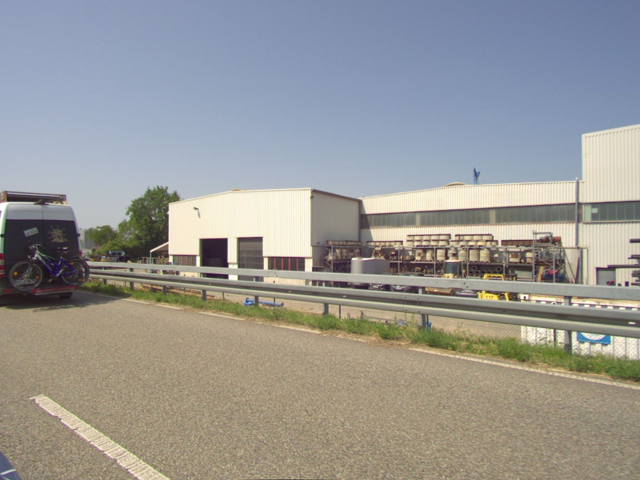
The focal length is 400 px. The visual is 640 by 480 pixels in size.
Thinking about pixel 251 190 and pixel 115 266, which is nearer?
pixel 115 266

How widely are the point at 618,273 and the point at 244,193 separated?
3102cm

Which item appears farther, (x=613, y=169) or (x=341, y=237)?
(x=341, y=237)

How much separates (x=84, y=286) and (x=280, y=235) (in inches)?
1097

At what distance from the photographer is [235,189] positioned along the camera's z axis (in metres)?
41.1

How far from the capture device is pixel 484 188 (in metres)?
35.7

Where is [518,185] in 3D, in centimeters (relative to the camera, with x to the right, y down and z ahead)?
(1633, -434, 3423)

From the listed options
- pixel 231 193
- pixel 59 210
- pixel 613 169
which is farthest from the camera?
pixel 231 193

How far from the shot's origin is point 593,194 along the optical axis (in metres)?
31.5

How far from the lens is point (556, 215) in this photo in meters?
32.8

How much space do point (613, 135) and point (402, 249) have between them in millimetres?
17970

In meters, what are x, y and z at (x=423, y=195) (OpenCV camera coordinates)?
(9.68, -4.11, 38.57)

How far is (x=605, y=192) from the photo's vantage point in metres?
31.1

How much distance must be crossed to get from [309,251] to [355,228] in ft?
27.6

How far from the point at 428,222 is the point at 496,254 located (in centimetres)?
645

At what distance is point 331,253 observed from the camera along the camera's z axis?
115ft

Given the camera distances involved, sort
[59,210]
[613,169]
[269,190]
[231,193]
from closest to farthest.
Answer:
[59,210]
[613,169]
[269,190]
[231,193]

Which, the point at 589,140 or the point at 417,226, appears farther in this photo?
the point at 417,226

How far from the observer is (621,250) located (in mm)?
30521

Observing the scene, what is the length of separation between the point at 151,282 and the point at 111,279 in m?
2.34

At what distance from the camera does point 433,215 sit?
38.0 metres

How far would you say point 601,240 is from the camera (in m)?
31.2

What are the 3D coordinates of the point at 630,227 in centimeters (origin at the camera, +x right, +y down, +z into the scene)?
(2218, -90, 3028)
